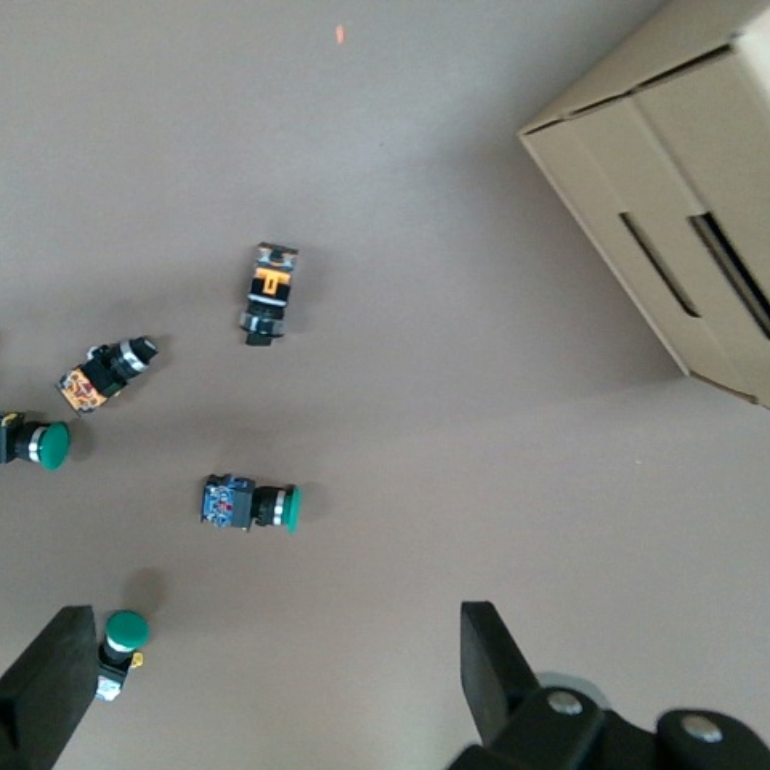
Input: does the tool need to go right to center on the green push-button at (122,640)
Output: No
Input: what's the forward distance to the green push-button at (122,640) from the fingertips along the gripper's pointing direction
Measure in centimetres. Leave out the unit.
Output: 34.8
